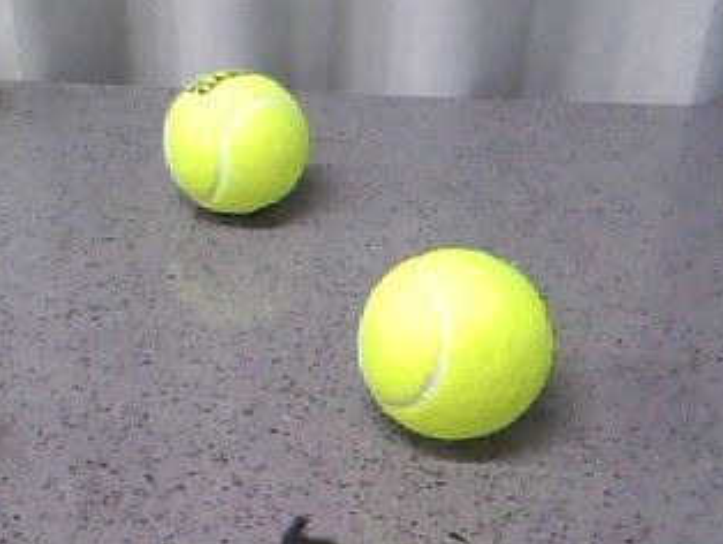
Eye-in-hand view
Operator: The spot at column 348, row 197 to the spot at column 452, row 88, how far, in cm?
Robot: 15.0
Operator: The spot at column 558, row 10 to the spot at column 316, row 397, how far, in cm?
Robot: 35.5
Operator: The spot at column 341, row 114 to the spot at column 546, row 496, how far, in cm?
Robot: 32.4
